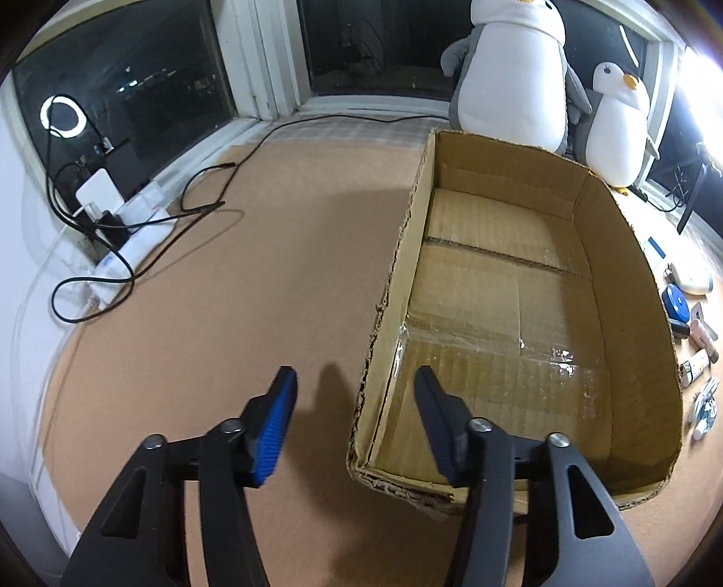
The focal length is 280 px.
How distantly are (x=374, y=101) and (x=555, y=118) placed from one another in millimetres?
313

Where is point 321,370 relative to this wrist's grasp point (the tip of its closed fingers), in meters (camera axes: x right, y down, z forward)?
(-0.021, 0.006, 0.028)

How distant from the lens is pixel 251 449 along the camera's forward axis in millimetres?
67

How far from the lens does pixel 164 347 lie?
0.568 feet

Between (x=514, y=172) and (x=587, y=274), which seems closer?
(x=587, y=274)

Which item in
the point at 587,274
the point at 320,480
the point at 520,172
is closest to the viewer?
the point at 320,480

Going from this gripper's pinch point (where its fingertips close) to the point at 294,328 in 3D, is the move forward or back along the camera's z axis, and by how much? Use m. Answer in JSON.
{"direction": "forward", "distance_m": 0.045}

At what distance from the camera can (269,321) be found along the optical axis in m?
0.18

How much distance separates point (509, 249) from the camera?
0.19m

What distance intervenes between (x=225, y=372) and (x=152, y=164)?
0.36 metres

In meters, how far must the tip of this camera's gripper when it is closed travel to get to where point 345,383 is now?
0.03

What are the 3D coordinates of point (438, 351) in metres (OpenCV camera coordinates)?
(0.047, 0.029, 0.154)

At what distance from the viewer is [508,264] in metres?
0.19

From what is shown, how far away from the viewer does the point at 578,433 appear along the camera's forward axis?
0.11 meters

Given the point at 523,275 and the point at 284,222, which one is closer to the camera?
the point at 523,275

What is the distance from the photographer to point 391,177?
0.883 feet

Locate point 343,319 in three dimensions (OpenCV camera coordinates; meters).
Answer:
(-0.009, 0.012, 0.177)

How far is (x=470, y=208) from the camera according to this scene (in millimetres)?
222

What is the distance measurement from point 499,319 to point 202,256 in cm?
24.8

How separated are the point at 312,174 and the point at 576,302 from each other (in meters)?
0.29

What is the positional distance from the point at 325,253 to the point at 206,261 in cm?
11.0

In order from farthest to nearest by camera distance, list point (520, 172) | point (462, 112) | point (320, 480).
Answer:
1. point (462, 112)
2. point (520, 172)
3. point (320, 480)

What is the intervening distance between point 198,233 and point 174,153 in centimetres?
21.9

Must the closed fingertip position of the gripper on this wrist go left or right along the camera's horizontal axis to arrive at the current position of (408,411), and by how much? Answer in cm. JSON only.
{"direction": "right", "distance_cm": 2.7}

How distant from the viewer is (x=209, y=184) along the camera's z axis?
0.31m

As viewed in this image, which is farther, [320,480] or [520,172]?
[520,172]

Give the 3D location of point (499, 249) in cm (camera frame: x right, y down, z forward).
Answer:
(11.1, -4.0, 19.3)
